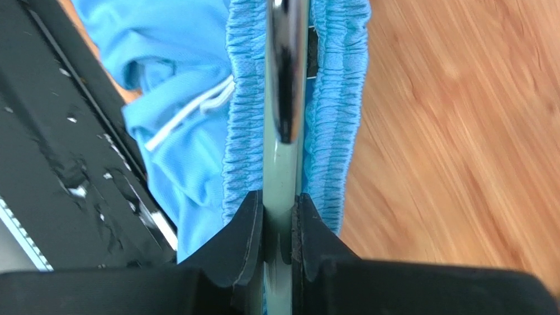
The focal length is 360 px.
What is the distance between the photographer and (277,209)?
0.125 meters

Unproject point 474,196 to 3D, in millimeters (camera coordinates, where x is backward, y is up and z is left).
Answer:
(-378, -41, -203)

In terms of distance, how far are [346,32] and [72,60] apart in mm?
297

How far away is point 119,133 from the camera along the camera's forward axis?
1.159ft

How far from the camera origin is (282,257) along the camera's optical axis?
128mm

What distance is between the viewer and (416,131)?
14.49 inches

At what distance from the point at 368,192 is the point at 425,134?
0.083 m

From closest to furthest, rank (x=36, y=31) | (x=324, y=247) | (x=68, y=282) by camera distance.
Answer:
(x=68, y=282)
(x=324, y=247)
(x=36, y=31)

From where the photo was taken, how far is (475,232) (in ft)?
1.249

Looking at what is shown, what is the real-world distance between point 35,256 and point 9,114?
13.7 centimetres

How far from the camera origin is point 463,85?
36.8 cm

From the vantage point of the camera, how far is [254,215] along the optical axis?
11.2cm

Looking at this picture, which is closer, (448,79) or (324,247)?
(324,247)

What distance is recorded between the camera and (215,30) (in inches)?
12.12

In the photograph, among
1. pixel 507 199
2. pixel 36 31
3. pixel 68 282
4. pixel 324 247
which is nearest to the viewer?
pixel 68 282

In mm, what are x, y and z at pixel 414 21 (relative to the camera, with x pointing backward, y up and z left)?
(-360, 136, -135)

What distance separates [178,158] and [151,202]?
58 millimetres

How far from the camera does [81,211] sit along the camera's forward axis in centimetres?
34.3

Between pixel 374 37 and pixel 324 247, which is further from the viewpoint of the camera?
pixel 374 37

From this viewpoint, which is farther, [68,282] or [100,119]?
[100,119]

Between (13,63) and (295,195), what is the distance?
1.117 feet

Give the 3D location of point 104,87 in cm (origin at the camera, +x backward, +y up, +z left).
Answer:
(-34.8, 6.9, 17.2)

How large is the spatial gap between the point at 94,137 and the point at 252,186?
25.4 cm
